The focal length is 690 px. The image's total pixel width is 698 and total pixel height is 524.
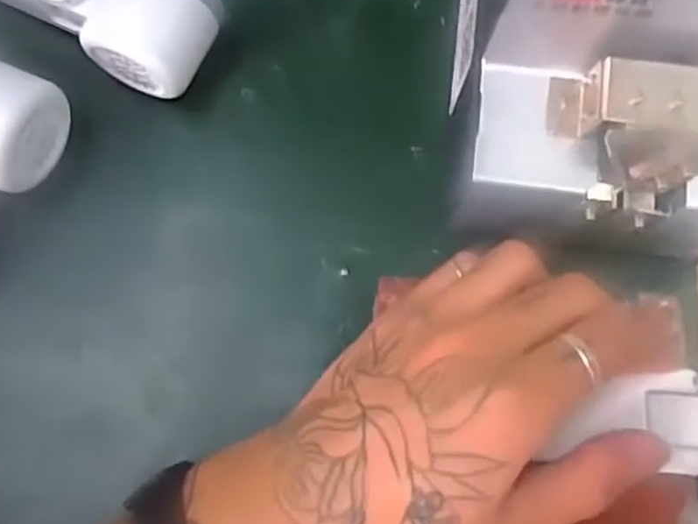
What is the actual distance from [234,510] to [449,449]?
79 mm

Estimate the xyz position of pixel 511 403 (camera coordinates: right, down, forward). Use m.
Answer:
(0.051, 0.044, 0.227)

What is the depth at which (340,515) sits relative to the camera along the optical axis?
0.779 feet

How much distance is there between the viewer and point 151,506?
0.827 feet

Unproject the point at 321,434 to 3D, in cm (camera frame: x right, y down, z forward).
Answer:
(-1.0, 6.0, 24.8)

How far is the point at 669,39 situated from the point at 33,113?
0.923 ft

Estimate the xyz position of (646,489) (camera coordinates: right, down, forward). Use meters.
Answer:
(0.117, 0.089, 0.287)

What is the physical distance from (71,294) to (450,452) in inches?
8.12

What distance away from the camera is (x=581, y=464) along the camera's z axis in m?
0.25

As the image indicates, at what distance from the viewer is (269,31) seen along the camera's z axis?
36.2 cm

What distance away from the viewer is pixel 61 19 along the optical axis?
353 millimetres

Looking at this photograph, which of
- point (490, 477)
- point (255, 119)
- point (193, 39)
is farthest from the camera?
point (255, 119)

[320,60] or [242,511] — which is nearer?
[242,511]

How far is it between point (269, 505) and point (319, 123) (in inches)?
8.08

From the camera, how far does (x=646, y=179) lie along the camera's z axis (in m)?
0.28

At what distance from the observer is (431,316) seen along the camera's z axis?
26.2 centimetres

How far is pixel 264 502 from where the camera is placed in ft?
0.81

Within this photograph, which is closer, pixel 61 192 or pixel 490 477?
pixel 490 477

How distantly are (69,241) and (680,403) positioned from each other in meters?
0.28

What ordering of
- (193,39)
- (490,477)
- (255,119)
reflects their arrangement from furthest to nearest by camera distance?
1. (255,119)
2. (193,39)
3. (490,477)

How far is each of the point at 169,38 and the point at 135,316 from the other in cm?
13.8

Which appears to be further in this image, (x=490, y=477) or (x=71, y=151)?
(x=71, y=151)

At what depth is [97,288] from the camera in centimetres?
33.9
